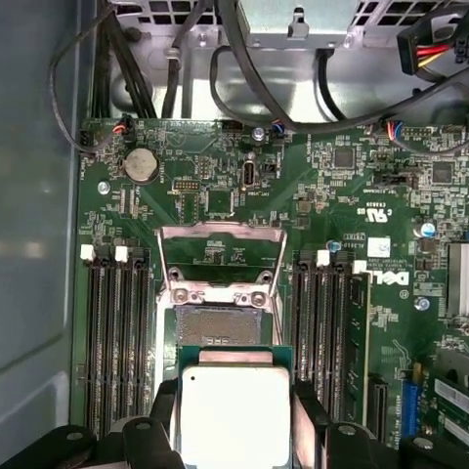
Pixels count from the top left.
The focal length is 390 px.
Given that the small round battery at (142,165) won't move, must the cpu cover at (222,233) go left or right to reach it?
Options: right | left
left

Is the small round battery at (142,165) less broad than 4 centimeters?
Options: No | Yes
Yes

